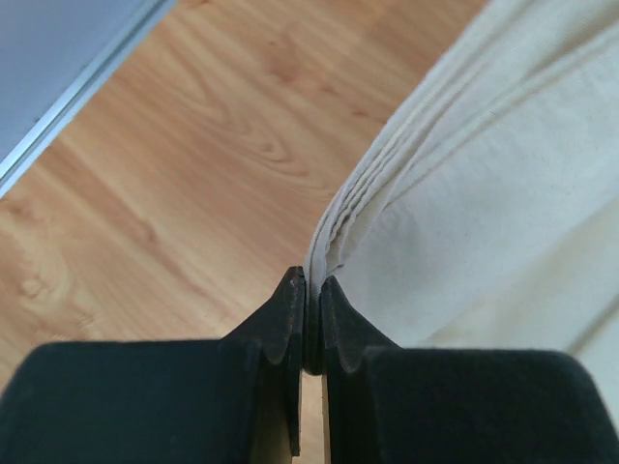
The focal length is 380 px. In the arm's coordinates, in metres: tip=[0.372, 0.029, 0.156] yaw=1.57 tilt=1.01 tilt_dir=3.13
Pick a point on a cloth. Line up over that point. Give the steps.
Cloth: pixel (469, 234)
Where the gripper would land: (313, 285)
Offset right in the picture: about 0.101 m
Offset up in the picture: about 0.034 m
Picture right, in the arm's axes = (cos(yaw), sin(yaw)) = (cos(1.57), sin(1.57)) = (0.001, 1.000)
Picture up, in the arm's axes = (-sin(yaw), cos(yaw)) = (-1.000, 0.001)
Move = offset right * picture right + offset up * picture up = 0.101 * (0.001, 1.000) + 0.034 * (-1.000, 0.001) = (-0.034, 0.101) m
New position = tip + move = (0.372, 0.029) + (-0.034, 0.101) = (0.338, 0.130) m
Distance to move = sqrt((-0.034)^2 + 0.101^2) = 0.107 m
Lined up to begin with (within 0.02 m)? 0.107 >= 0.02, so no
